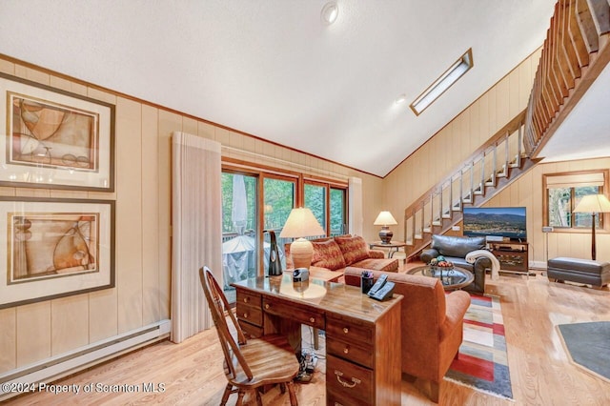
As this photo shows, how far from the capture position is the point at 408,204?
6.96m

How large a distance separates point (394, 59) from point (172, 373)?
414 centimetres

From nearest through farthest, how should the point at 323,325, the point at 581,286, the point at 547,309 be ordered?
1. the point at 323,325
2. the point at 547,309
3. the point at 581,286

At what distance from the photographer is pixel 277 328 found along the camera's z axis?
77.5 inches

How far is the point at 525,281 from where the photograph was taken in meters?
4.64

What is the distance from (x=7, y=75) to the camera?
1.78 metres

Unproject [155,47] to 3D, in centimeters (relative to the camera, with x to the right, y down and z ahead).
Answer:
(-122, -128, 209)

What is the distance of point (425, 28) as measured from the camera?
121 inches

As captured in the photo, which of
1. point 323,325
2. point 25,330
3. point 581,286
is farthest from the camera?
point 581,286

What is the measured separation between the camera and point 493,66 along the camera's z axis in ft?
16.1

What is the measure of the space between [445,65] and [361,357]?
4.32 metres

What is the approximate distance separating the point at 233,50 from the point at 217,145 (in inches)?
40.9

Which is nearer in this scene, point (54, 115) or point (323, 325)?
point (323, 325)

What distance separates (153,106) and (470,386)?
3.68m

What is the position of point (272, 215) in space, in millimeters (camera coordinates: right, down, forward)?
(-515, 202, 3986)

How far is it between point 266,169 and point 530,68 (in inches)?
251

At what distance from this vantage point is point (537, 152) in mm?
4125

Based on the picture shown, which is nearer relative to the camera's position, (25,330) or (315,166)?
(25,330)

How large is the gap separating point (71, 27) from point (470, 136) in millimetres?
7203

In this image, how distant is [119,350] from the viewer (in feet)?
7.36

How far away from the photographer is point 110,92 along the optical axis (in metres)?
2.28

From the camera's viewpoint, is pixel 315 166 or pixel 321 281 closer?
pixel 321 281

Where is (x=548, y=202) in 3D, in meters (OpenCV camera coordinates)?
(5.23, -0.01, 5.47)
